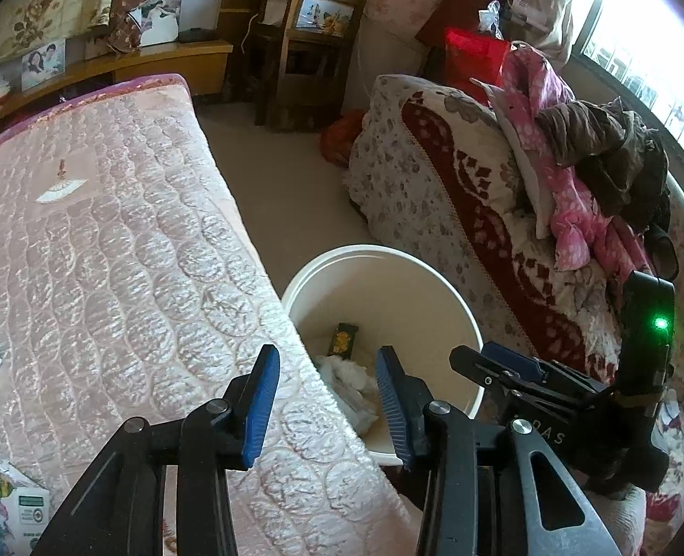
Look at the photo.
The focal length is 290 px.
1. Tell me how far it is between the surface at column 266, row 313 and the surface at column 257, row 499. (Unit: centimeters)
about 11.9 cm
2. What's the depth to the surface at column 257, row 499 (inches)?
about 4.5 in
